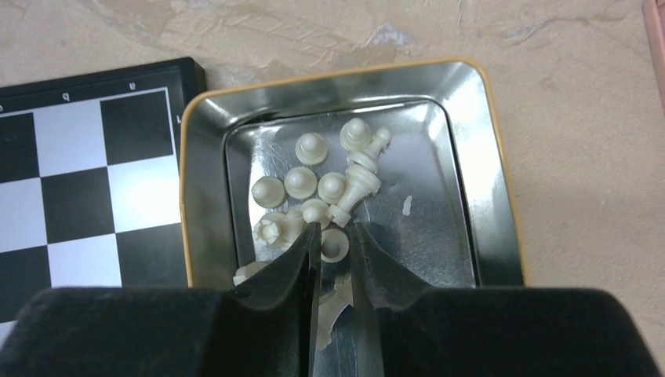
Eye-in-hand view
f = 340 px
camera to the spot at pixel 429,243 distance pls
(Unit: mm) about 165 mm
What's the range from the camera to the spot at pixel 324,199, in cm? about 15.8 cm
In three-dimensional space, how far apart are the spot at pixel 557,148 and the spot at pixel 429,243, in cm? about 8.4 cm
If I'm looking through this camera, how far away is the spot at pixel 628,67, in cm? about 17.6 cm
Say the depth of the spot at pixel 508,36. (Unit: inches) about 7.0 in
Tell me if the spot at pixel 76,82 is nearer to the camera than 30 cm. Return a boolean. true
